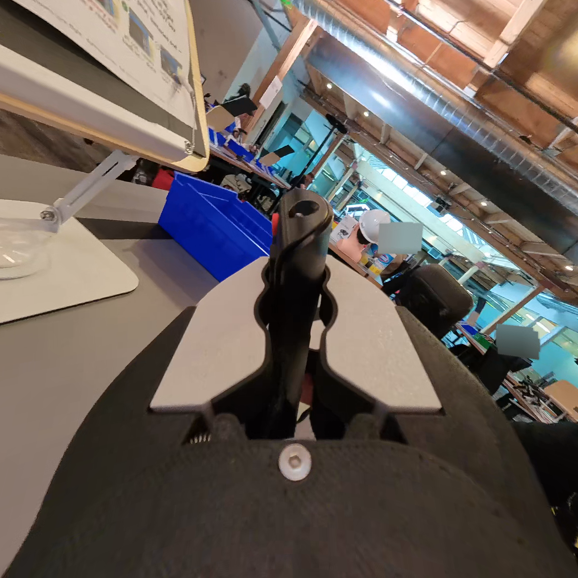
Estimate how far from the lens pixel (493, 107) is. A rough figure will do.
3.3 m.
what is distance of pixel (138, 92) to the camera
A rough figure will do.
0.2 m.
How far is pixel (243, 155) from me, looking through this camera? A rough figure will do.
3.0 m.
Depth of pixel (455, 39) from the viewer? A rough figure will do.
3.1 m.
